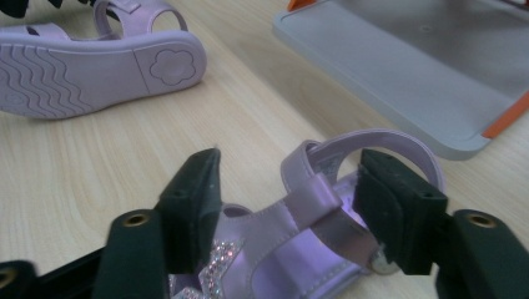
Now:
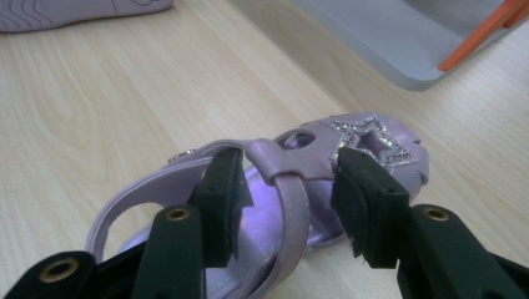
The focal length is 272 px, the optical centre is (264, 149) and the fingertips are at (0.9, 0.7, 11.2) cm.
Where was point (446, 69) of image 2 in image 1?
[492, 135]
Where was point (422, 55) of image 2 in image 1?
[461, 119]
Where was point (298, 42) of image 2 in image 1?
[325, 111]
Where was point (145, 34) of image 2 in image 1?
[174, 112]
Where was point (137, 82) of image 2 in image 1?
[165, 164]
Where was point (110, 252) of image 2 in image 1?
out of view
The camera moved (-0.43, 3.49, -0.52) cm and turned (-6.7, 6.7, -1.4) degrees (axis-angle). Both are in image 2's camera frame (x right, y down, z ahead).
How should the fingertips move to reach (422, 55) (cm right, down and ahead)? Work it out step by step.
In image 1: (461, 119)
Lens distortion: small
With the camera's turn undone = (461, 119) rotated by (6.7, -6.7, 1.4) degrees = (420, 94)
Parallax in y = 94 - 55 = 39 px
Pixels from centre = 94 - 149 = -55 px
Depth = (focal length * move down - pixels from centre * move ahead) / parallax = (272 * 3.49 - (-55) * (-0.52)) / 39 = (949.28 - 28.6) / 39 = 920.68 / 39 = 23.6 cm
Right of the camera ≈ 13.9 cm
Down from the camera ≈ -8.3 cm
Offset = (right, down, depth) - fingertips = (13.9, -8.3, 23.6) - (0.9, 0.7, 11.2) = (13.0, -9.0, 12.4) cm
Would closing now pinch that exact spot? no
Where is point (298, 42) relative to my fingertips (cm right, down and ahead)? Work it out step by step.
In image 1: (325, 111)
Lens distortion: small
With the camera's turn undone = (325, 111) rotated by (6.7, -6.7, 1.4) degrees = (295, 80)
Parallax in y = 80 - 42 = 38 px
Pixels from centre = 80 - 149 = -69 px
Depth = (focal length * move down - pixels from centre * move ahead) / parallax = (272 * 3.49 - (-69) * (-0.52)) / 38 = (949.28 - 35.88) / 38 = 913.4 / 38 = 24.0 cm
Right of the camera = (x - centre x) * depth / focal length = (298 - 264) * 24.0 / 272 = 3.0 cm
Down from the camera = (y - centre y) * depth / focal length = (42 - 149) * 24.0 / 272 = -9.4 cm
Offset = (right, down, depth) - fingertips = (3.0, -9.4, 24.0) - (0.9, 0.7, 11.2) = (2.1, -10.1, 12.8) cm
Would closing now pinch that exact spot? no
